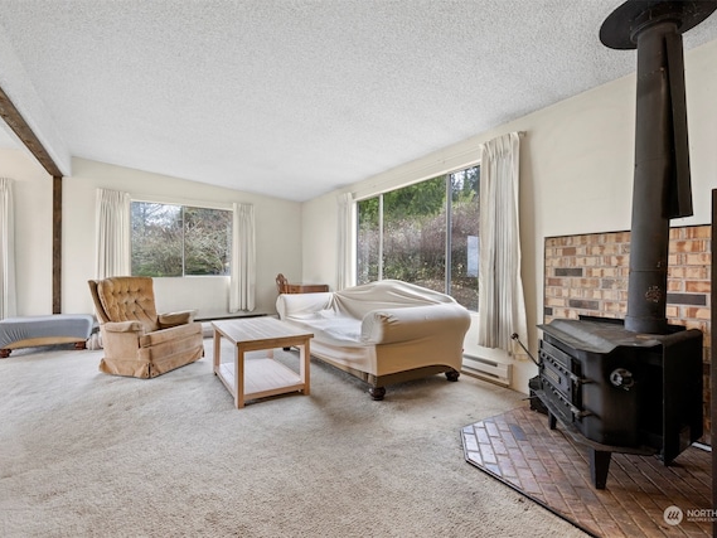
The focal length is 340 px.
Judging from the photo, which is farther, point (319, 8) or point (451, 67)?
point (451, 67)

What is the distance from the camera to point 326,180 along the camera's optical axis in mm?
4959

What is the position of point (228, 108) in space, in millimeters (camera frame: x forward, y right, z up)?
(3025, -1160, 1429)

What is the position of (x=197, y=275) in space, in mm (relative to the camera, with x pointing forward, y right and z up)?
(5582, -2662, -102)

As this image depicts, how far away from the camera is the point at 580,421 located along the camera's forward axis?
62.3 inches

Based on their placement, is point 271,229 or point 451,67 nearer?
point 451,67

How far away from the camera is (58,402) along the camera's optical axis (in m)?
2.52

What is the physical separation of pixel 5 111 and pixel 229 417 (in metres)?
2.98

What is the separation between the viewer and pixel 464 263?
3409 millimetres

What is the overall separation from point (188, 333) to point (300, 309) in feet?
3.97

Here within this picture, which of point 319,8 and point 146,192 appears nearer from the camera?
point 319,8

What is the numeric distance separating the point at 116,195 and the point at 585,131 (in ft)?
18.5

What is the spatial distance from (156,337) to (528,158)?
3.59 m

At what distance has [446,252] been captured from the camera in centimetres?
360

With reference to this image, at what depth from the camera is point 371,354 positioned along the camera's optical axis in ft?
8.61

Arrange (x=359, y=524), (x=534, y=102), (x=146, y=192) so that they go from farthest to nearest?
(x=146, y=192)
(x=534, y=102)
(x=359, y=524)

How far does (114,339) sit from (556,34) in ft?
13.3

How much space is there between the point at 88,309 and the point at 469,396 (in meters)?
5.21

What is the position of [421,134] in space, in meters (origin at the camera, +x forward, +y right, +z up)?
(3.19, 0.59, 1.26)

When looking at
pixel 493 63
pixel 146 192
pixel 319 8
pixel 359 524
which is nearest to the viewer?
pixel 359 524

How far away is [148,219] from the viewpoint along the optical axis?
5253 millimetres

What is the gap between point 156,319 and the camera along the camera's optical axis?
12.3 feet

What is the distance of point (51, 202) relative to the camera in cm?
459
